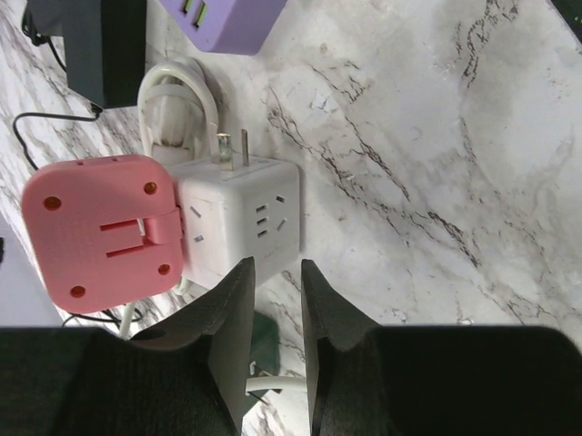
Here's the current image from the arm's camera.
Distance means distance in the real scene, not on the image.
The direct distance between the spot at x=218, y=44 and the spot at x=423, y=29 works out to 9 centimeters.
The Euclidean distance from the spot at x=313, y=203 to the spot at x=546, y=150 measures 11 centimeters.
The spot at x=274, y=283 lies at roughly 23 centimeters from the camera.
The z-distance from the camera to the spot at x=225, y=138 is 16 centimeters.
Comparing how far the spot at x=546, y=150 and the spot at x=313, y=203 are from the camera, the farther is the spot at x=313, y=203.
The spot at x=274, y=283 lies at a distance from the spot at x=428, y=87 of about 15 centimeters.
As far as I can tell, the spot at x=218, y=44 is 16 centimeters from the camera.
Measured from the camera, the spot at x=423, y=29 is 13 centimeters away.
